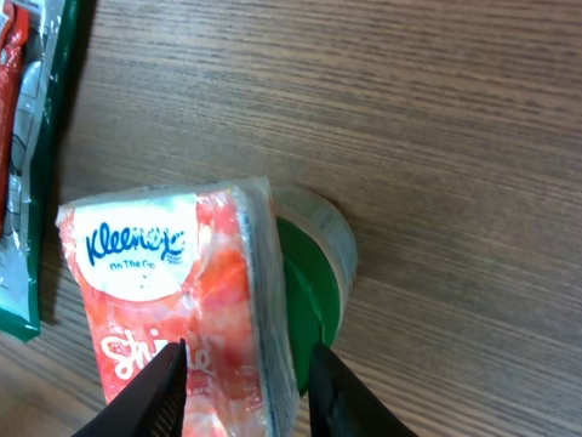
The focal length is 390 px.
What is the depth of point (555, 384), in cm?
16.9
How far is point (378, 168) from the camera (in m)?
0.176
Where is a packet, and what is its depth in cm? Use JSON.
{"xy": [171, 249], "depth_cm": 9.4}
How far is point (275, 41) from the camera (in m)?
0.180
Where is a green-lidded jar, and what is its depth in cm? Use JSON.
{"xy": [314, 230], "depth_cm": 13.7}
